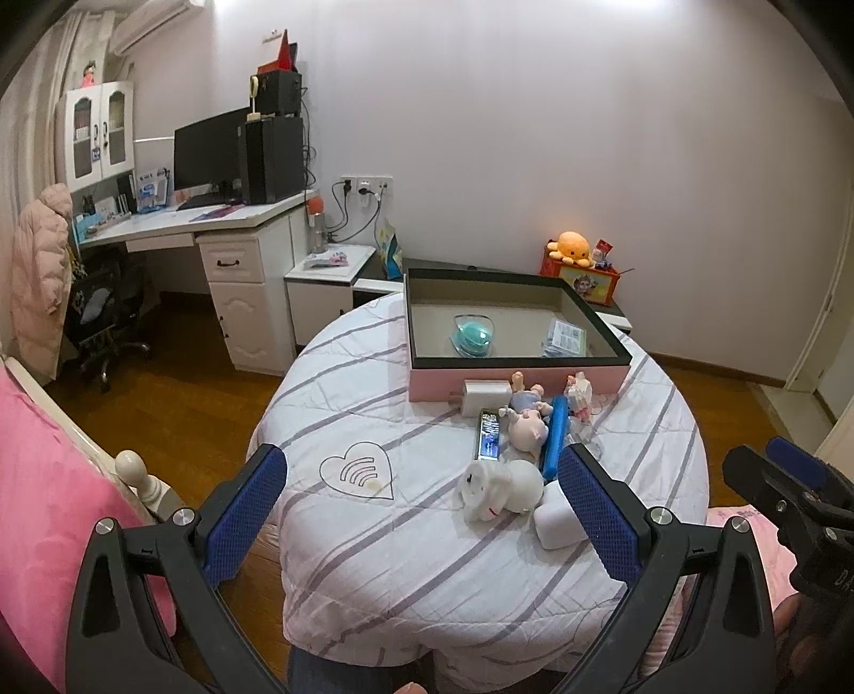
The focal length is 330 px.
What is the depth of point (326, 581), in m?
0.204
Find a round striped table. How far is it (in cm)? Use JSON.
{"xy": [374, 534], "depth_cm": 23.1}
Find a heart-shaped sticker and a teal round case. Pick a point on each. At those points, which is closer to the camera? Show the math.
Heart-shaped sticker: pixel (356, 470), depth ≈ 27.8 cm
Teal round case: pixel (473, 334), depth ≈ 41.2 cm
Compare the depths: 27.8 < 41.2
Closer: heart-shaped sticker
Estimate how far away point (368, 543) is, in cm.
22.4
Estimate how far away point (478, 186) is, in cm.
129.7
